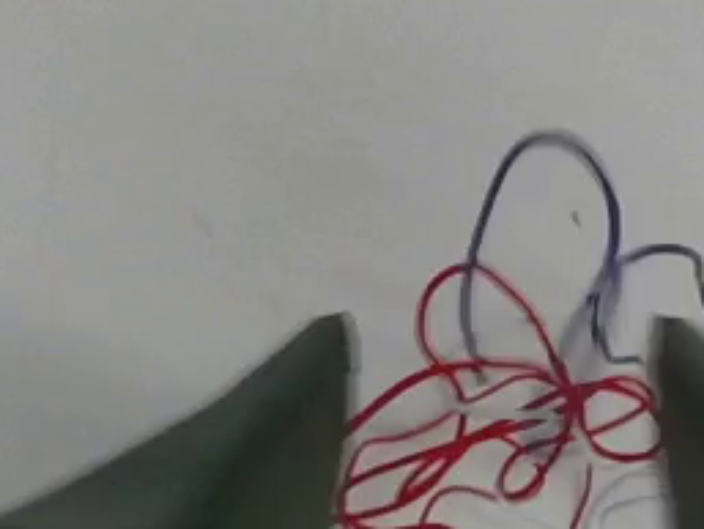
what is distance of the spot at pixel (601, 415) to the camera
The estimated depth of the spot at pixel (601, 415) from the camera is 14.1 in.
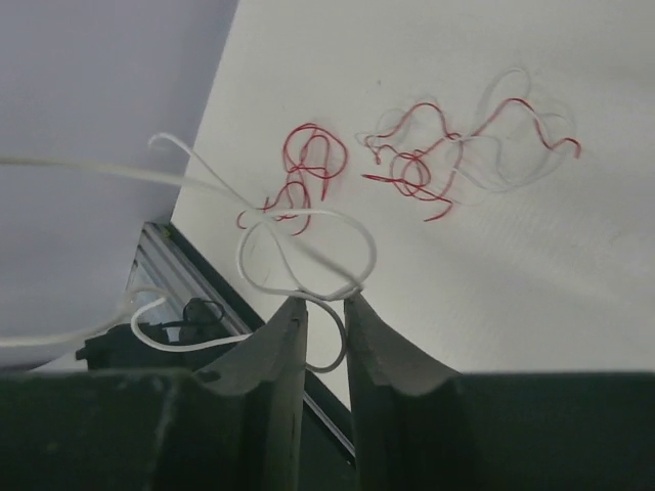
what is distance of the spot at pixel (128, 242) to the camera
The estimated depth of the spot at pixel (128, 242) from the camera is 26.3 in.
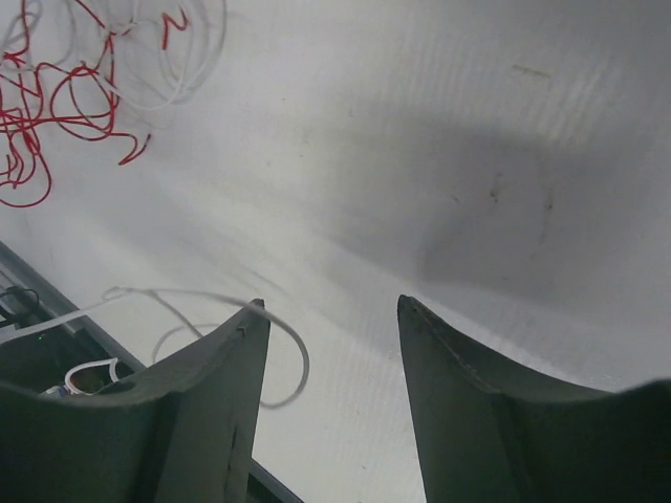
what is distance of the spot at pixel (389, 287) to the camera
The estimated depth of the spot at pixel (389, 287) from the camera is 6.5 in.
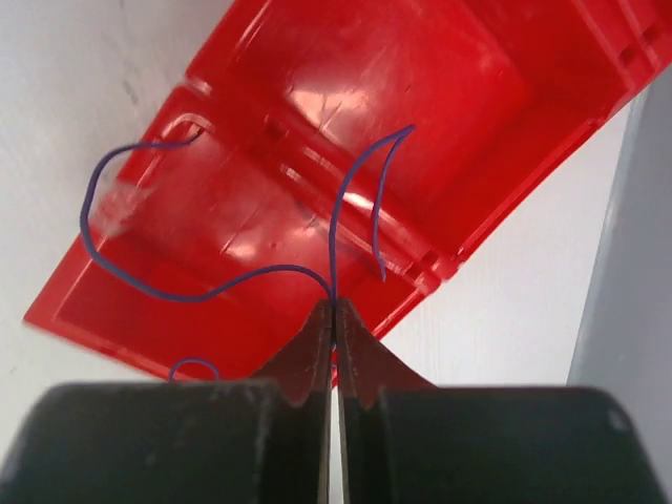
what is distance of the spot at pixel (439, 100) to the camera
The estimated depth of the spot at pixel (439, 100) from the camera is 9.1 in.
